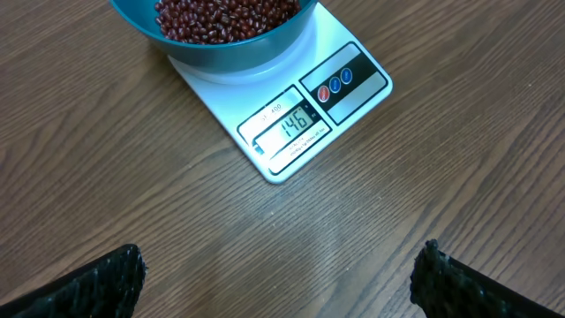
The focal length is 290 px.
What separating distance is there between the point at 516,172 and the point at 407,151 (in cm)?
10.3

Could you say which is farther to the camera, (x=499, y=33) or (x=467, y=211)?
(x=499, y=33)

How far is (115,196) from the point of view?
26.0 cm

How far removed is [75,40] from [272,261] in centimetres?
30.6

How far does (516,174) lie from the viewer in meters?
0.26

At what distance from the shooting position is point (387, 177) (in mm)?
264

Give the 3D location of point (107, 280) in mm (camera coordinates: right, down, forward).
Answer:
(-48, 32, 77)

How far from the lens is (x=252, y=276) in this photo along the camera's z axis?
0.796 feet

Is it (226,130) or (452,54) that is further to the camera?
(452,54)

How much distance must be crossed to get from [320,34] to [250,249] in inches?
8.24

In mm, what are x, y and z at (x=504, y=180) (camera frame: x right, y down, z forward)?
(204, 19, 262)

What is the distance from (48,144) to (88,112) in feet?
0.15

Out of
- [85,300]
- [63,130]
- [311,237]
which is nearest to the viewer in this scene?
[85,300]

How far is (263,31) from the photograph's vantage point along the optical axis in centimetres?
23.9

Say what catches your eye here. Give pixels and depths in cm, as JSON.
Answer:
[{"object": "white scale", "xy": [291, 124], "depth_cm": 25.8}]

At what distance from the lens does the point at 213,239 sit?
0.25m

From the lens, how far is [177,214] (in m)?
0.26

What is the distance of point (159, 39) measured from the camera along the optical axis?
0.598ft
